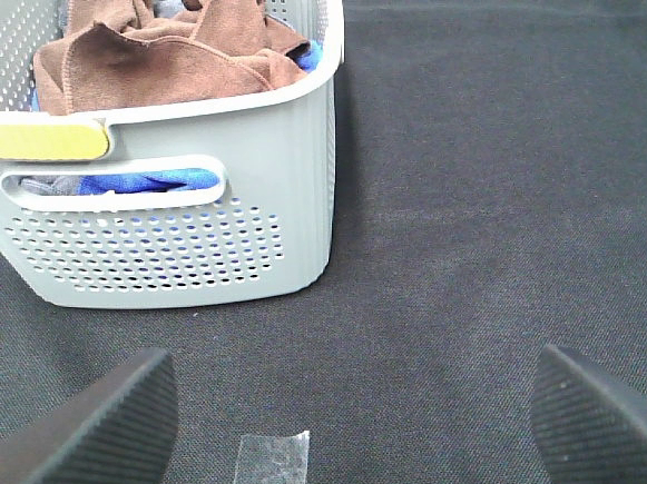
The approach-axis offset between the TCP and the towel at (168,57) is 0.374 m.
From the hand's current position, the towel is to the left.
In the end effector's own frame, reaching the basket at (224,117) takes a move of 0.063 m left, 0.033 m up and 0.185 m forward.
The TCP, moving up or down in the tool frame to center on the towel, needs to go 0.054 m up.
The axial distance from the jaws to the black cloth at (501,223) is 0.354 m.
